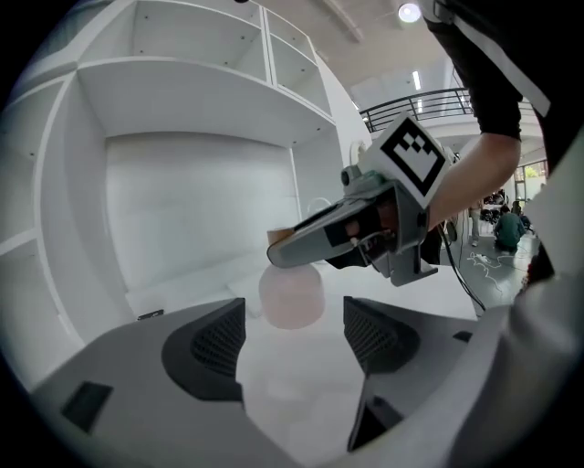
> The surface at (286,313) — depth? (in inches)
About 5.4 inches from the camera.
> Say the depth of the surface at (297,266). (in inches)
Close to 5.5 inches.
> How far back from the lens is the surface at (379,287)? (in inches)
Estimated at 12.9 inches.
